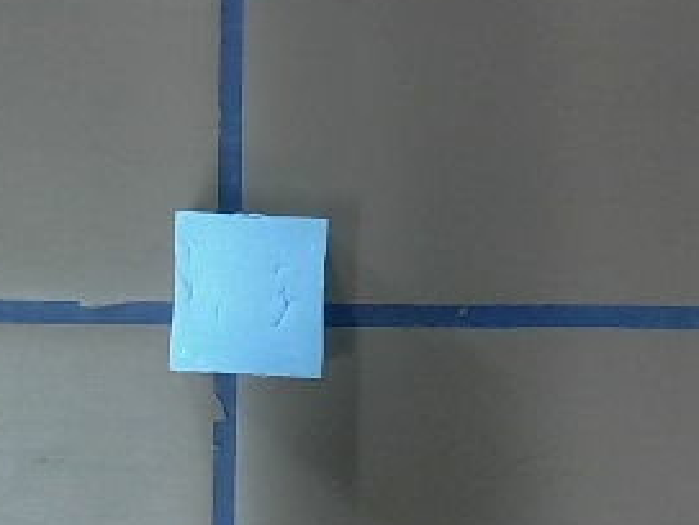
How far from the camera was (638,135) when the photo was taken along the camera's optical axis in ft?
1.724

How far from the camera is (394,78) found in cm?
51.5

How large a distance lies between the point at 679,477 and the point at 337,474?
0.147 meters

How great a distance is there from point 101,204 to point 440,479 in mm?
188

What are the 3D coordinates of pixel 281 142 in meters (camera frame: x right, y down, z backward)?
(-0.029, -0.051, -0.511)

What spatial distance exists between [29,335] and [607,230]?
251 millimetres

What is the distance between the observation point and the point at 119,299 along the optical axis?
50.4 centimetres

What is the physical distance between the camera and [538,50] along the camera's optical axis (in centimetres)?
52.1

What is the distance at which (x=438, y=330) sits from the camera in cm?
51.8

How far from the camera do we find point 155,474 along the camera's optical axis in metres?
0.506

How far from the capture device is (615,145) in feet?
1.721

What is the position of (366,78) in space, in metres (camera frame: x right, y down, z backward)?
(0.006, -0.077, -0.514)

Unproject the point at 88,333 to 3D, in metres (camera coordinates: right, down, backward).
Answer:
(-0.112, 0.030, -0.503)

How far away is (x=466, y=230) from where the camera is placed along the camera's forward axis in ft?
1.702

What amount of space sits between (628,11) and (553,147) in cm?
6.4

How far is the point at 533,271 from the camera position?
522 millimetres

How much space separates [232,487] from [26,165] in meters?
0.164
